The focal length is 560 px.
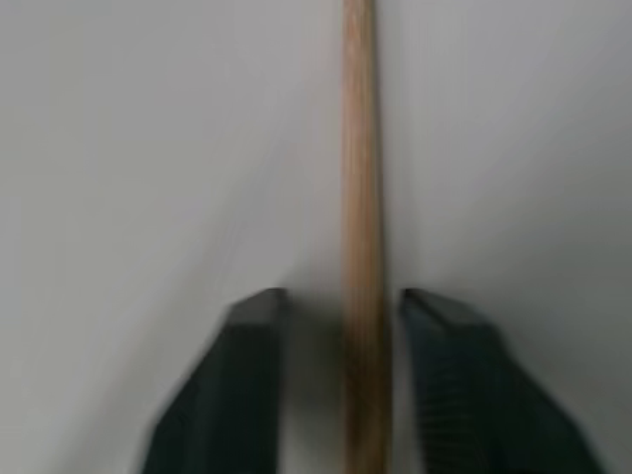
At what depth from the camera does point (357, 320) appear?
3.72 inches

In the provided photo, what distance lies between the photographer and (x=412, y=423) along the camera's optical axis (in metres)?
0.089

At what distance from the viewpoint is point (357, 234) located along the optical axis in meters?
0.101

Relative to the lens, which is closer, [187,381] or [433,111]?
[187,381]

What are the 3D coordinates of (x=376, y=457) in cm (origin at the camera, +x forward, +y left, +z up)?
(8.6, -0.9, -3.4)

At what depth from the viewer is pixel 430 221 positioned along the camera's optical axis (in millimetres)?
102

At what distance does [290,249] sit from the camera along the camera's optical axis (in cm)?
10.3

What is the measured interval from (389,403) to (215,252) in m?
0.041

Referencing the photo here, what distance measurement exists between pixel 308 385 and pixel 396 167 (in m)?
0.043

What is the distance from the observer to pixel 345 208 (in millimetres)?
103

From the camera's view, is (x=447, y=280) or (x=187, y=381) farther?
(x=447, y=280)

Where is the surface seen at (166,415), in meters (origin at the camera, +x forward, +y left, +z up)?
(0.068, 0.019, -0.022)

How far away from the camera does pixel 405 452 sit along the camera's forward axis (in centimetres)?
8.8

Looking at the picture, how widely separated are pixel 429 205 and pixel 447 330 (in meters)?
0.032

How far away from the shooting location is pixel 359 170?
0.341 ft

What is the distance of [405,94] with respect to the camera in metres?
0.107

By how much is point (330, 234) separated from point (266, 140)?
2.1 centimetres

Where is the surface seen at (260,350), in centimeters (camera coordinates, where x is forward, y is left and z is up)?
(7.3, 0.7, -1.5)

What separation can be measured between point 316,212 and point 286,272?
12 millimetres
